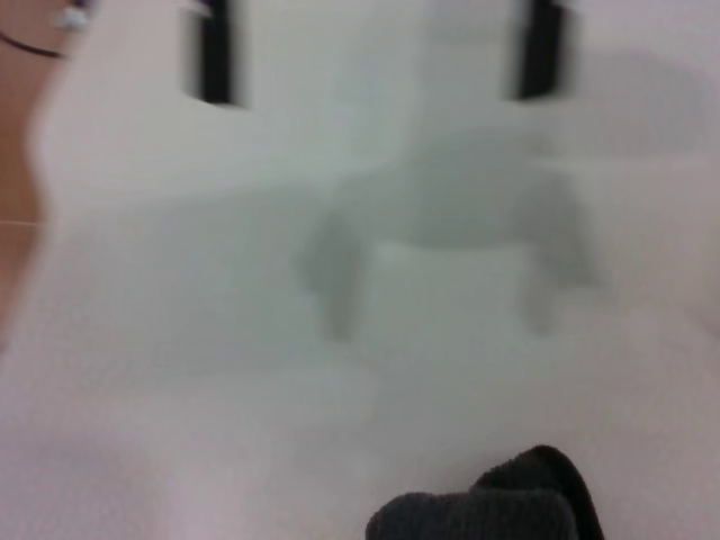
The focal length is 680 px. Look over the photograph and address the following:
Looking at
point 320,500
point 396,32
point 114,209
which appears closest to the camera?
point 320,500

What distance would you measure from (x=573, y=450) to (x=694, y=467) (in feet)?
0.14

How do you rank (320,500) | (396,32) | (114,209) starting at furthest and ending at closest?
(396,32) → (114,209) → (320,500)

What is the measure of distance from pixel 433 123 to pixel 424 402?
0.13m

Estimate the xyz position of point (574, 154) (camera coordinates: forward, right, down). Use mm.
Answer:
(305, 92, -52)

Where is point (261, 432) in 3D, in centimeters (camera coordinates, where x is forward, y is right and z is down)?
(24.1, -3.7, 5.7)

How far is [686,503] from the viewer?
0.24 metres

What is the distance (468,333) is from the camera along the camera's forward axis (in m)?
0.26

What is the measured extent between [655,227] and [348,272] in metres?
0.13

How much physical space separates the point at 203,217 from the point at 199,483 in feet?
0.35

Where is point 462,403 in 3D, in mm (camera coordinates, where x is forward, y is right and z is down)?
(250, 35, 48)

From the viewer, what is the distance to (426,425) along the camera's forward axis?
245mm

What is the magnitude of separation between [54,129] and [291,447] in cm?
17.8

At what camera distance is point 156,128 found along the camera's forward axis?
0.998ft

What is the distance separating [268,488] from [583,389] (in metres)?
0.12

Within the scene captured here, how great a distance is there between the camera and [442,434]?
0.801ft

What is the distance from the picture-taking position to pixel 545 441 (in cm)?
24.5

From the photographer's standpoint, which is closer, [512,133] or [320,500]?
[320,500]

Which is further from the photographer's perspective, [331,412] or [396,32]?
[396,32]

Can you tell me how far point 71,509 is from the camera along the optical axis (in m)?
0.23

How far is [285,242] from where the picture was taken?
0.915 ft

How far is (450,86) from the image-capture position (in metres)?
0.32

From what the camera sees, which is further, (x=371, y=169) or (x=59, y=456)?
(x=371, y=169)
